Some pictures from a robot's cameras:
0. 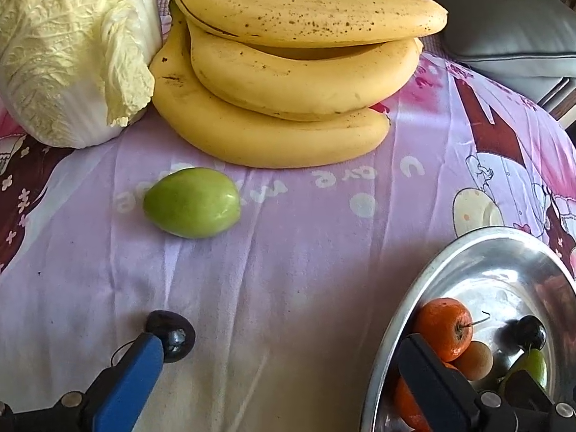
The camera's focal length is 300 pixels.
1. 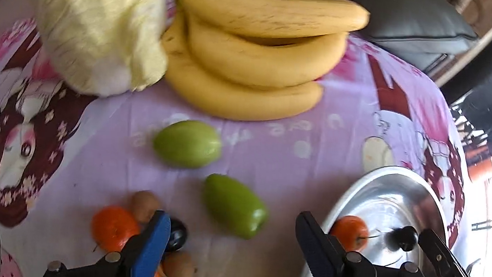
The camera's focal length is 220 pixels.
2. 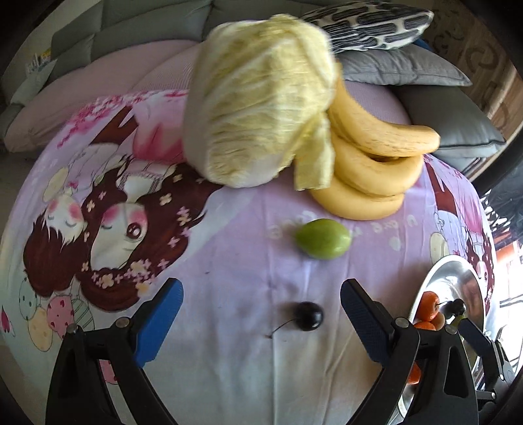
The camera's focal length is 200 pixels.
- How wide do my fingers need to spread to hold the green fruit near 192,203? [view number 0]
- 3.8 centimetres
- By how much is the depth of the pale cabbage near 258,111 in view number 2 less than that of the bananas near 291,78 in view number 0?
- 4.0 centimetres
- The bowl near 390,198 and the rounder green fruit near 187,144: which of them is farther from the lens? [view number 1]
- The bowl
